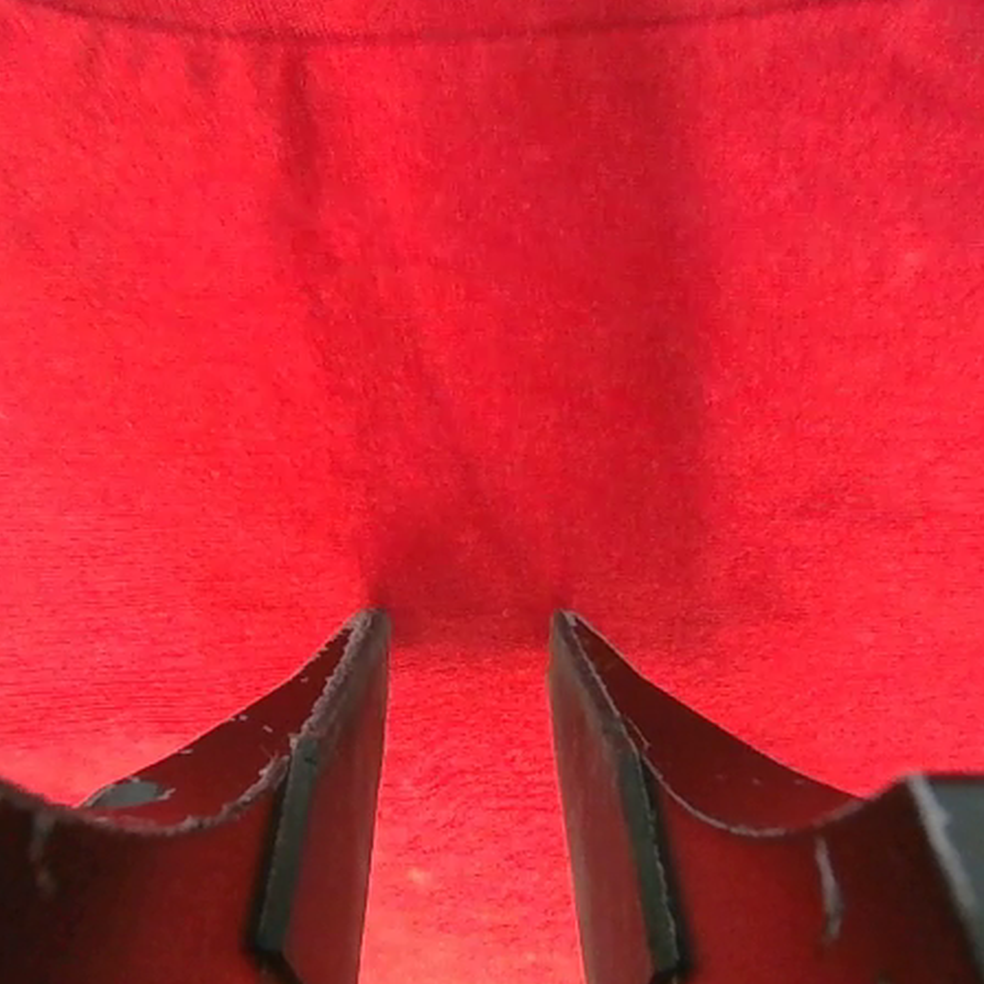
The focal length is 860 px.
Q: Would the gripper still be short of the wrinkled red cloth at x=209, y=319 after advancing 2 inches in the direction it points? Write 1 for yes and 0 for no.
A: 0
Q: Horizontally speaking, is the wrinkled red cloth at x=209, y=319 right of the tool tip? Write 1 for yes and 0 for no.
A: 0
